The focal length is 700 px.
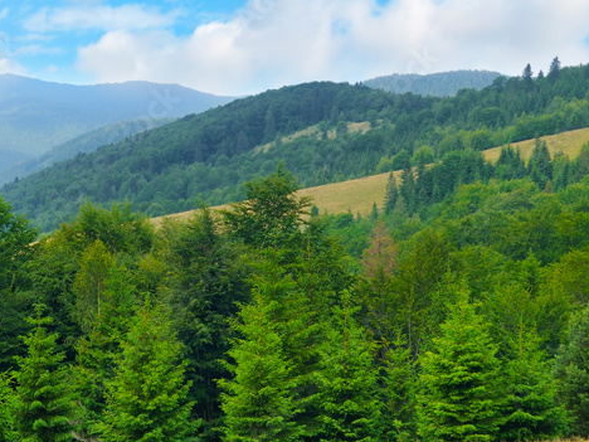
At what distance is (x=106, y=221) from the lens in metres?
67.5

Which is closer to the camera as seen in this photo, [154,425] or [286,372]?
[154,425]

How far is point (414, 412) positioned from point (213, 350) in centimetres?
1347

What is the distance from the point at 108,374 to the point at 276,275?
42.4 feet

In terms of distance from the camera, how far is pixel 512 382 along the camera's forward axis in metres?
38.8

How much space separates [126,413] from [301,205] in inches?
1135

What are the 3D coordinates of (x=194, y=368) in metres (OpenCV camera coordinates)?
(-6.58, 9.47, 45.54)

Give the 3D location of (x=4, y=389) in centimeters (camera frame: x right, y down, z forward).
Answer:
(-1073, 622, 2535)

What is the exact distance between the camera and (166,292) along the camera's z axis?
155 feet

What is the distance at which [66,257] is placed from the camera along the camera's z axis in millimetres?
56449

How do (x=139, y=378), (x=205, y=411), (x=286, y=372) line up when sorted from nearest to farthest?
(x=139, y=378)
(x=286, y=372)
(x=205, y=411)

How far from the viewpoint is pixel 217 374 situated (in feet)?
153

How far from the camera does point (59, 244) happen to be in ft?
205

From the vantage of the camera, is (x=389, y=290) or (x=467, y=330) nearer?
(x=467, y=330)

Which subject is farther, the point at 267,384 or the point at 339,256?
the point at 339,256

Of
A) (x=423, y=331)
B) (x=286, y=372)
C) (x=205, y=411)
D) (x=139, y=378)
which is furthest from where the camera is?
(x=423, y=331)

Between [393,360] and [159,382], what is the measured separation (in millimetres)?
20888

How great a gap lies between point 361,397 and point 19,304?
23276mm

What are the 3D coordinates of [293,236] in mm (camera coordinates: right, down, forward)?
(-201, 1184, 57057)

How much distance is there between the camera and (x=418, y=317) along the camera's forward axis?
69044mm

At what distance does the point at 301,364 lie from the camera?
45633 millimetres

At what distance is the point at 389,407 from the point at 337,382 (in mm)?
11113

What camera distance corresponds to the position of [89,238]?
64268 mm
